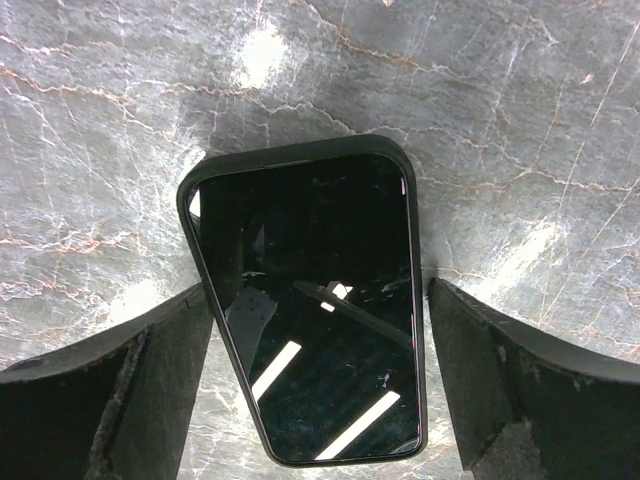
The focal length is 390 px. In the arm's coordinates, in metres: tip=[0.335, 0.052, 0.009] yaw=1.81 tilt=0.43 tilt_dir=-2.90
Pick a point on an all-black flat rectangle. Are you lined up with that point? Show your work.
All-black flat rectangle: at (310, 300)
Where the gripper would land: (321, 290)
Error right in the image: about -0.004 m
Error up in the image: about 0.004 m
Image right, in the arm's axes = (cos(yaw), sin(yaw)) = (cos(1.81), sin(1.81)) = (-0.237, 0.972)
Image up, in the arm's axes = (-sin(yaw), cos(yaw)) = (-0.972, -0.237)
Move = error right * image right + error up * image up = -0.004 * (-0.237, 0.972) + 0.004 * (-0.972, -0.237) = (-0.003, -0.005) m
Goal = tip + move = (0.335, 0.052) + (-0.003, -0.005) = (0.332, 0.047) m
Distance to move = sqrt((-0.003)^2 + (-0.005)^2) = 0.006 m
Lined up (within 0.02 m)? 0.006 < 0.02, so yes
